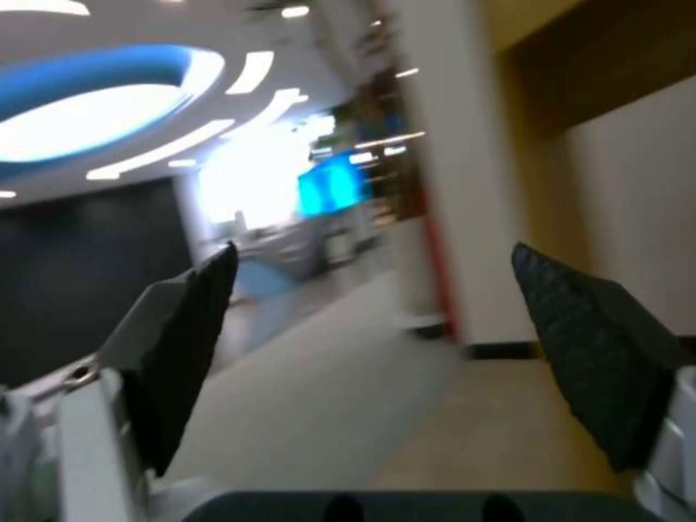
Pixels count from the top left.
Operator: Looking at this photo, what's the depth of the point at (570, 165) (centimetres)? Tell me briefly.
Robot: 57.3 cm or so.
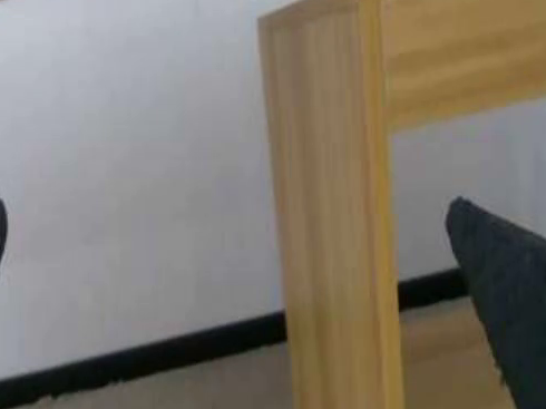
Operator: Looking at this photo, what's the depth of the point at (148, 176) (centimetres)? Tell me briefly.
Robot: 97.4 cm or so.
